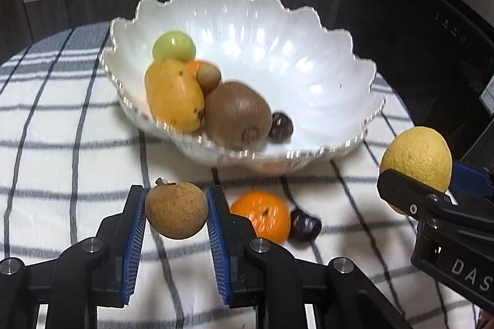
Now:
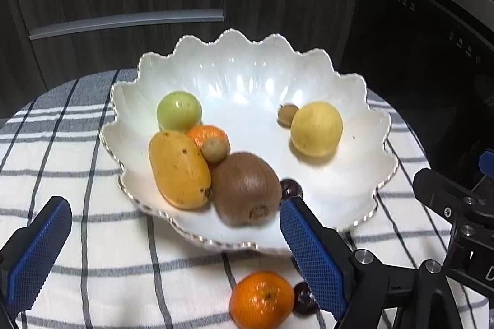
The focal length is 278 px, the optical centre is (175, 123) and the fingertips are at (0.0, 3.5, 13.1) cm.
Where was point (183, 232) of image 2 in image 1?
[179, 140]
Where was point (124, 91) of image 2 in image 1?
[122, 28]
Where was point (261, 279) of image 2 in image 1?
[256, 196]
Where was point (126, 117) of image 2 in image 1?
[123, 51]
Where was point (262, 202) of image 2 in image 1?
[254, 123]
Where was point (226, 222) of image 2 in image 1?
[218, 143]
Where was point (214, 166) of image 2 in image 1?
[207, 92]
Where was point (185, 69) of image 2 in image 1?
[180, 16]
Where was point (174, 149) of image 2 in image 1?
[171, 70]
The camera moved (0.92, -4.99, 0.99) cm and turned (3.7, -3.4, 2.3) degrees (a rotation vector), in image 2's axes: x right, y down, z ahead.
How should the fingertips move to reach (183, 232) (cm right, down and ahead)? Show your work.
In image 1: (179, 140)
Lens distortion: too large to triangulate
Depth by eye ≈ 16.5 cm
Right of the camera ≈ 0.5 cm
Down from the camera ≈ 6.8 cm
From the fingertips = (right, down, depth) − fingertips = (0.5, 6.8, 16.5) − (0.0, 3.5, 13.1) = (0.5, 3.3, 3.4) cm
Between the fingers? no
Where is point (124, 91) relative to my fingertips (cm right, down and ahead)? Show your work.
In image 1: (122, 28)
Lens distortion: too large to triangulate
Depth by eye ≈ 28.4 cm
Right of the camera = (x − centre x) × depth ÷ focal length = (124 − 175) × 28.4 ÷ 278 = -5.2 cm
Down from the camera = (y − centre y) × depth ÷ focal length = (91 − 123) × 28.4 ÷ 278 = -3.3 cm
From the fingertips = (right, down, depth) − fingertips = (-5.2, -3.3, 28.4) − (0.0, 3.5, 13.1) = (-5.2, -6.8, 15.3) cm
Between the fingers? no
